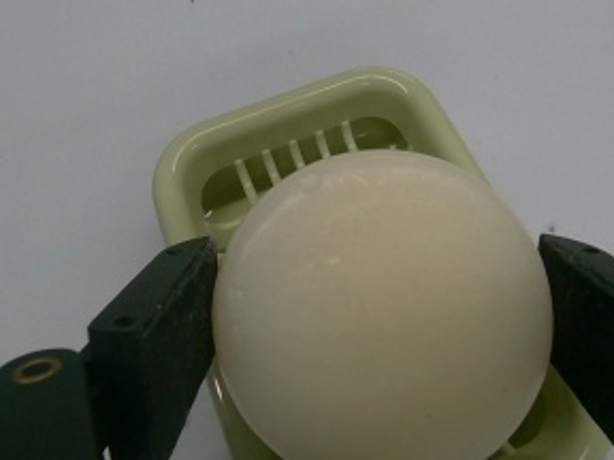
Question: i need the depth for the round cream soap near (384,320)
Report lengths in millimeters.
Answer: 77

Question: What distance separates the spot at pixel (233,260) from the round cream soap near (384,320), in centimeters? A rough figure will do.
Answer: 3

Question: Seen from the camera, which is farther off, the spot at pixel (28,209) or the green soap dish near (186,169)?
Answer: spot at pixel (28,209)

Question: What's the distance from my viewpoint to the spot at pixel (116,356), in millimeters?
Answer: 66

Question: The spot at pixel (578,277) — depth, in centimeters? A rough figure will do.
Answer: 8

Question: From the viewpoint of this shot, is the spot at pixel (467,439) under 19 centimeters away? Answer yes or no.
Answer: Yes

